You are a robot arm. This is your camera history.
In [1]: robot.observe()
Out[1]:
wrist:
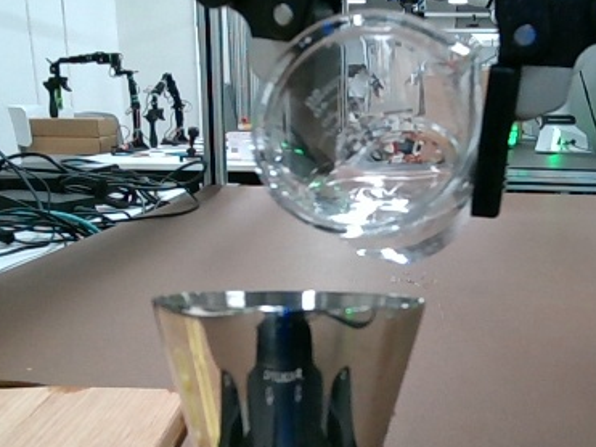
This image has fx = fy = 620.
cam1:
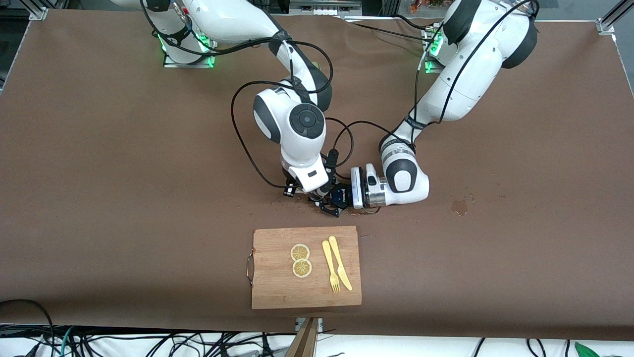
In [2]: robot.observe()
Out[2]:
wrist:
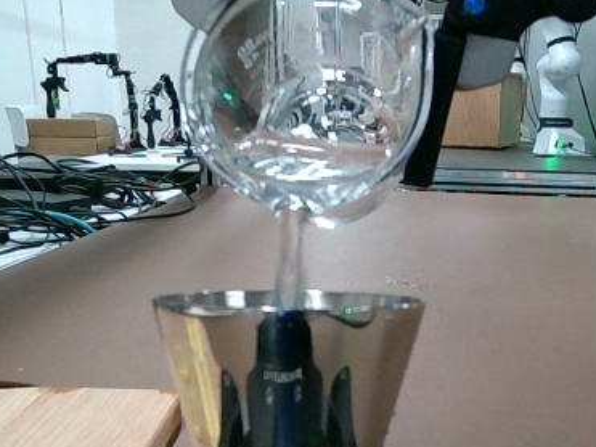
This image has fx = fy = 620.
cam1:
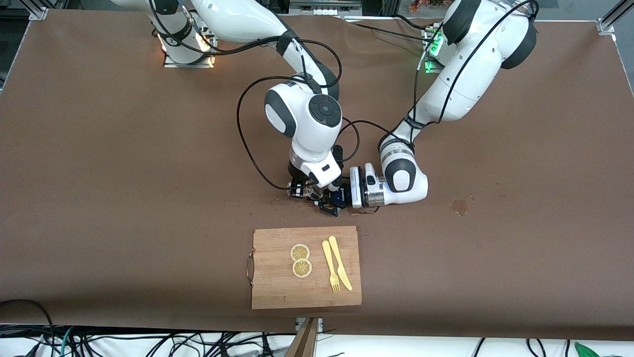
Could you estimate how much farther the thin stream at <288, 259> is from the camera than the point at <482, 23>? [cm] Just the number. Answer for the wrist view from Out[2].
48.7
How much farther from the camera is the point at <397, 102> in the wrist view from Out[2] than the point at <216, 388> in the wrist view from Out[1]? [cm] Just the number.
8.7
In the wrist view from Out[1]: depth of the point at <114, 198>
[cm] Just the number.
112.8
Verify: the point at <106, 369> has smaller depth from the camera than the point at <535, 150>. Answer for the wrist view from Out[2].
Yes
